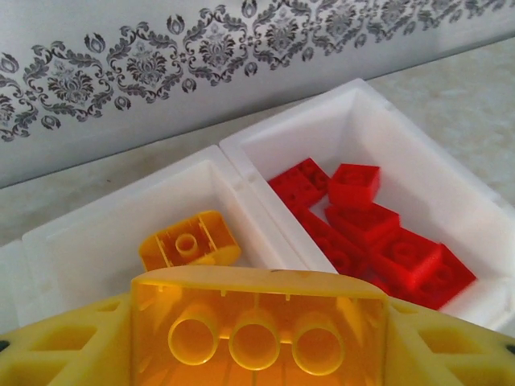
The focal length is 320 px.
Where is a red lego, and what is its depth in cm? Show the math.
Location: (355, 182)
Edge pixels: (328, 184), (378, 188)
Size in pixels = √((378 - 328)² + (188 - 184)²) = 50 px
Real size ≈ 3.8 cm
Depth = focal length × real size / size in pixels = 320 × 3.8 / 50 = 24.3 cm
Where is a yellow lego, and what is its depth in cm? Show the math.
Location: (201, 239)
Edge pixels: (143, 243), (232, 237)
Size in pixels = √((232 - 143)² + (243 - 237)²) = 89 px
Real size ≈ 5.8 cm
Depth = focal length × real size / size in pixels = 320 × 5.8 / 89 = 20.9 cm
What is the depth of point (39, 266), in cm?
16.1
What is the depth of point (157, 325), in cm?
7.5
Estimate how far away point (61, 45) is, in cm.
21.7
